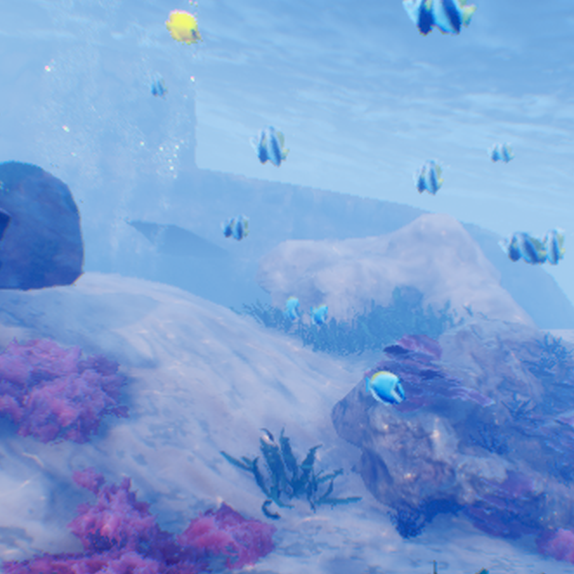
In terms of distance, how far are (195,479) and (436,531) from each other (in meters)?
3.87

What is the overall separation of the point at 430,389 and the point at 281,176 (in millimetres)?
67729

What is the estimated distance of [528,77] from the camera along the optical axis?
78.9 feet

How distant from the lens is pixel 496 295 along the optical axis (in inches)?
646

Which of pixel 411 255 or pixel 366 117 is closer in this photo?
pixel 411 255

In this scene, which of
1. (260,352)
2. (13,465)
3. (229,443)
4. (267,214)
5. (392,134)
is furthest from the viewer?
(392,134)

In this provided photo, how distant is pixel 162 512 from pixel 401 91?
2686cm

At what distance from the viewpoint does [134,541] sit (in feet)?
19.5

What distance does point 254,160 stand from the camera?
217 feet

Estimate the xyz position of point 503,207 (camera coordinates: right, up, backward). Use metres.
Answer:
(24.10, 8.49, -61.32)

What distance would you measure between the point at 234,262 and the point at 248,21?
1008 cm

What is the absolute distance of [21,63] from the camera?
28.4 meters

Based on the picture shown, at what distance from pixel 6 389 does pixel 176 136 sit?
21256 millimetres

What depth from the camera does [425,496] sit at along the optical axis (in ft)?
28.3

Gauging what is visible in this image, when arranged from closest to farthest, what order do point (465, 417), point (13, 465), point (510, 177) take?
point (13, 465)
point (465, 417)
point (510, 177)

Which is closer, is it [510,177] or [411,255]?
[411,255]

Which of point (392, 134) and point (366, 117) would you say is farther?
point (392, 134)

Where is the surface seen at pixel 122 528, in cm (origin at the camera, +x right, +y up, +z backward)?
(-186, -276, -614)

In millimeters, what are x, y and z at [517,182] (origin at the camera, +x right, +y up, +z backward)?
(19339, 8412, -46451)

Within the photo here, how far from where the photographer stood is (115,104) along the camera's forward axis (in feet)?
90.1

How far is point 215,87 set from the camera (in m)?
37.4

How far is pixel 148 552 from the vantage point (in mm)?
6070

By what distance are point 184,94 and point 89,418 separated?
2272cm
